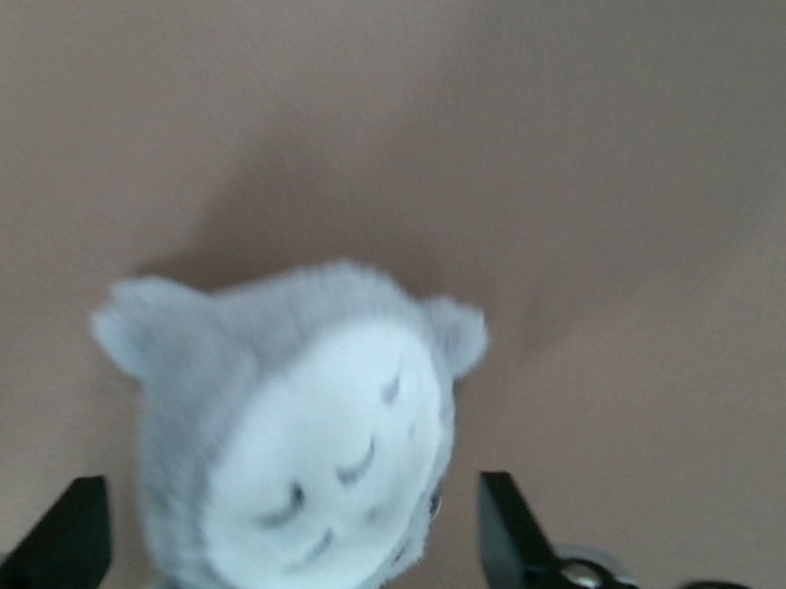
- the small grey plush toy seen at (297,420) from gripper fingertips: 32 millimetres
